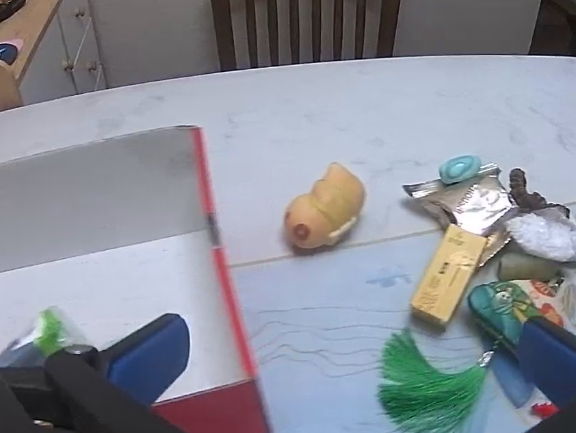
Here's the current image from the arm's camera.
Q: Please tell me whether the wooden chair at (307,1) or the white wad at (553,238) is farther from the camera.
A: That would be the wooden chair.
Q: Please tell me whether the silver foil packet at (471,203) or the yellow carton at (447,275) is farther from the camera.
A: That would be the silver foil packet.
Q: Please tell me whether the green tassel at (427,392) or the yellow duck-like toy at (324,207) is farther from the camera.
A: That would be the yellow duck-like toy.
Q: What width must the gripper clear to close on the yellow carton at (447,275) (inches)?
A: About 1.3 inches.
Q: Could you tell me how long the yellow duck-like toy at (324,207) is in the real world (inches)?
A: It comes to about 3.1 inches.
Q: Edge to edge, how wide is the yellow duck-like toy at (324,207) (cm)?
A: About 4.9 centimeters across.
